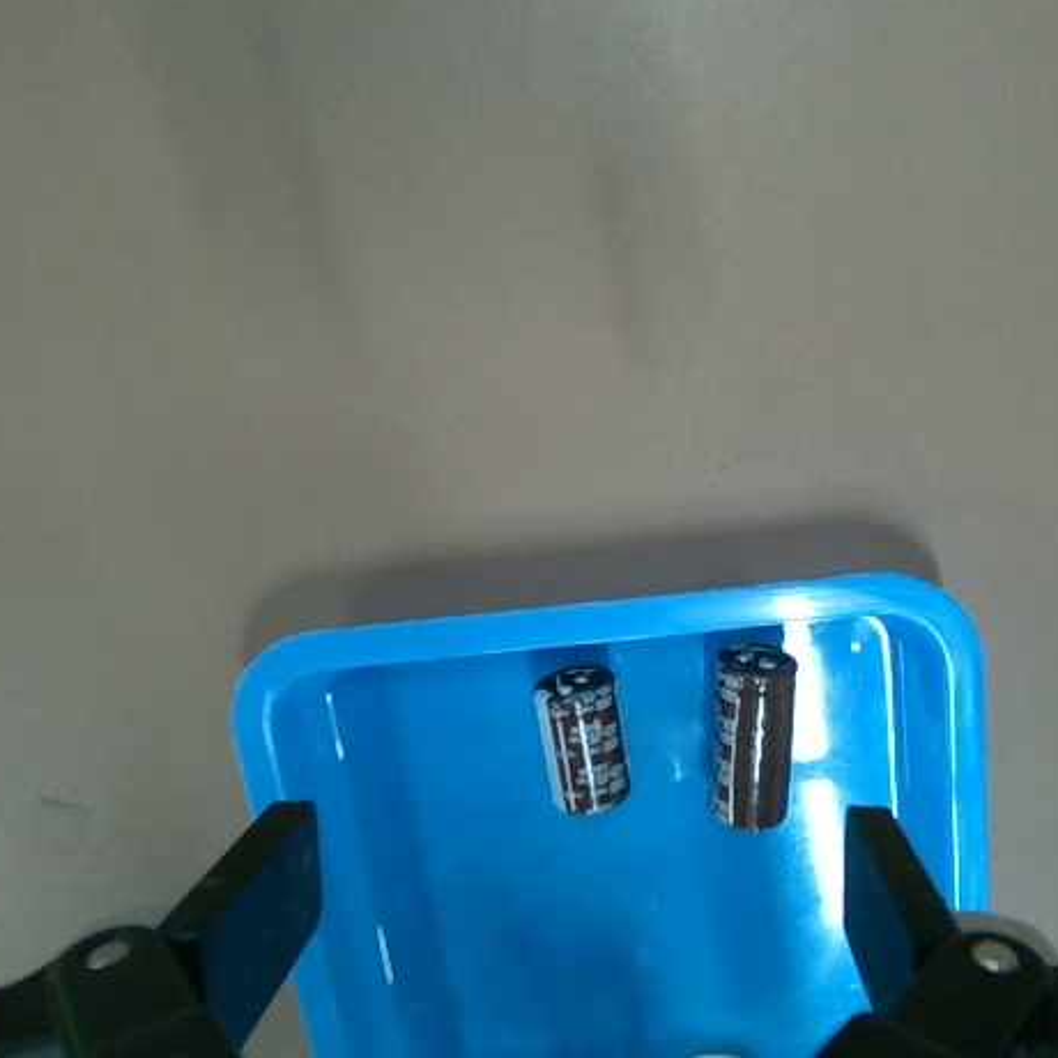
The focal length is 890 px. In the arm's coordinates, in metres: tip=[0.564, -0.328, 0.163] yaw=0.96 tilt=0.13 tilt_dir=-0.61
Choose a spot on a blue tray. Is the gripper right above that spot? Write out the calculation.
Blue tray: at (500, 925)
Going straight down, the gripper lands at: (606, 609)
Offset right in the picture ~ -0.049 m
Offset up in the picture ~ -0.148 m
Picture right, in the arm's axes = (cos(yaw), sin(yaw)) = (cos(0.96), sin(0.96)) = (0.574, 0.819)
Picture up, in the arm's axes = (-sin(yaw), cos(yaw)) = (-0.819, 0.574)
Move = offset right * picture right + offset up * picture up = -0.049 * (0.574, 0.819) + (-0.148) * (-0.819, 0.574) = (0.093, -0.125) m
Target = tip + move = (0.564, -0.328) + (0.093, -0.125) = (0.657, -0.453) m
Distance to move = sqrt(0.093**2 + (-0.125)**2) = 0.156 m
Lined up (within 0.02 m)? 0.156 >= 0.02, so no
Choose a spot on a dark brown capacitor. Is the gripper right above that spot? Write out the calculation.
Dark brown capacitor: at (755, 672)
Going straight down, the gripper lands at: (606, 609)
Offset right in the picture ~ 0.052 m
Offset up in the picture ~ -0.025 m
Picture right, in the arm's axes = (cos(yaw), sin(yaw)) = (cos(0.96), sin(0.96)) = (0.574, 0.819)
Picture up, in the arm's axes = (-sin(yaw), cos(yaw)) = (-0.819, 0.574)
Move = offset right * picture right + offset up * picture up = 0.052 * (0.574, 0.819) + (-0.025) * (-0.819, 0.574) = (0.050, 0.028) m
Target = tip + move = (0.564, -0.328) + (0.050, 0.028) = (0.614, -0.300) m
Distance to move = sqrt(0.050**2 + 0.028**2) = 0.057 m
Lined up (within 0.02 m)? 0.057 >= 0.02, so no
